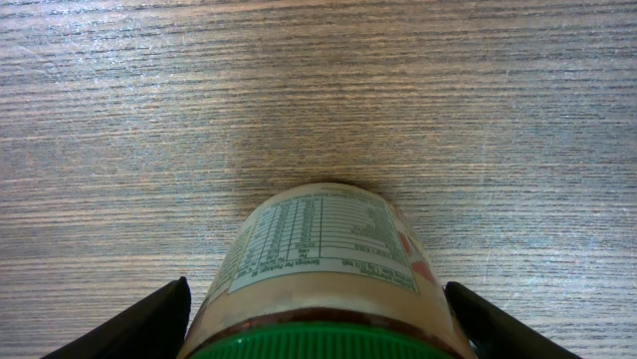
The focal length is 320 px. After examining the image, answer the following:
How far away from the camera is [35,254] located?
12.6cm

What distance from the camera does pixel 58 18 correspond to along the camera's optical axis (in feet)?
0.307

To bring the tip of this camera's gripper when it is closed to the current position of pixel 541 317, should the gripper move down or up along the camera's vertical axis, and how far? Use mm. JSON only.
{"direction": "down", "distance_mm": 20}

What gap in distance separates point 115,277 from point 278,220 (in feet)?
0.282

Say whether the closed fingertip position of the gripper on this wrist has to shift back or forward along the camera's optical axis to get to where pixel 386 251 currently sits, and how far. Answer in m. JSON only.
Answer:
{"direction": "back", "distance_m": 0.019}

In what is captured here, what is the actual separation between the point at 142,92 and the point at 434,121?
9.2cm

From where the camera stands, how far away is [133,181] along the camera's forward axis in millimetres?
112

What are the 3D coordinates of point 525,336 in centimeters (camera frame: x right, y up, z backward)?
(4.1, -3.1, -6.3)

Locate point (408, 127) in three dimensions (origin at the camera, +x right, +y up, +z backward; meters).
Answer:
(0.029, 0.016, -0.101)

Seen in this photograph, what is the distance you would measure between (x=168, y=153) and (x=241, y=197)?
1.11 inches

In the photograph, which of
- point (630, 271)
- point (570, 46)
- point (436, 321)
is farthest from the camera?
point (630, 271)

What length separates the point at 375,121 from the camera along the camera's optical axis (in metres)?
0.101

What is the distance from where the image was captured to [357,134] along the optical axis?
103 millimetres

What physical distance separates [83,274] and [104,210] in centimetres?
3.3

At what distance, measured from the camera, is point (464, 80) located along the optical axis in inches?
3.75

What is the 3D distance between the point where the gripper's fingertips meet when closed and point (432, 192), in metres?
0.052

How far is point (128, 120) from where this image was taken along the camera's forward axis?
10.4 centimetres

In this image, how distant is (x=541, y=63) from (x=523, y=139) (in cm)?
2.3

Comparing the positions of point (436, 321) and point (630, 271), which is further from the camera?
point (630, 271)

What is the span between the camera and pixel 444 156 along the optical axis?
104 millimetres

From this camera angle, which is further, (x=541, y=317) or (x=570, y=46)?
(x=541, y=317)

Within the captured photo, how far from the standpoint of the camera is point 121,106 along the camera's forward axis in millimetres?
102

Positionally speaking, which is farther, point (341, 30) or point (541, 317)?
point (541, 317)

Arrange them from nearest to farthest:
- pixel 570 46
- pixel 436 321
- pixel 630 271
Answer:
pixel 436 321, pixel 570 46, pixel 630 271

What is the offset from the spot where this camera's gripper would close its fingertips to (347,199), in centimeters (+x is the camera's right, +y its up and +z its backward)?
(1.0, 2.9, -0.1)

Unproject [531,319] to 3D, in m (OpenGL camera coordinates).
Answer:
(0.086, -0.056, -0.127)

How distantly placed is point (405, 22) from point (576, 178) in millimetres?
76
